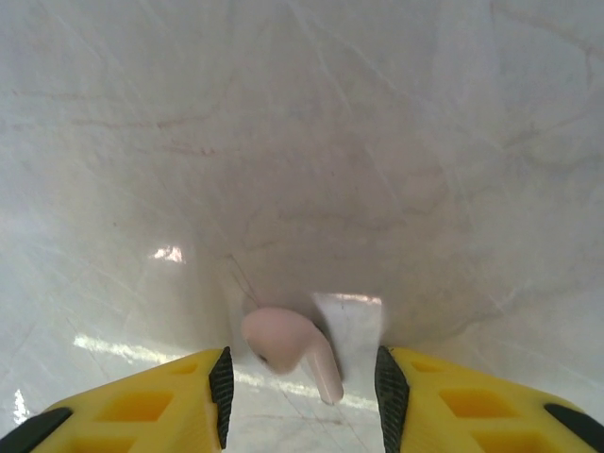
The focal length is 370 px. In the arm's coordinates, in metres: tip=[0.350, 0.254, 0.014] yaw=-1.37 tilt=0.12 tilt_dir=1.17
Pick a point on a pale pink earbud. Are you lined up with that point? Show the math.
Pale pink earbud: pixel (288, 347)
Where the gripper would land: (303, 367)
Gap right in the image: about -0.004 m
Gap up in the image: about 0.008 m
Image right, in the arm's axes = (cos(yaw), sin(yaw)) = (cos(-1.37), sin(-1.37)) = (0.199, -0.980)
Image up, in the arm's axes = (-sin(yaw), cos(yaw)) = (0.980, 0.199)
Move = gap right * image right + gap up * image up = -0.004 * (0.199, -0.980) + 0.008 * (0.980, 0.199) = (0.007, 0.006) m
Goal = tip + move = (0.350, 0.254) + (0.007, 0.006) = (0.357, 0.260) m
Length of the move = sqrt(0.007^2 + 0.006^2) = 0.009 m
Lined up (within 0.02 m)? 0.009 < 0.02, so yes
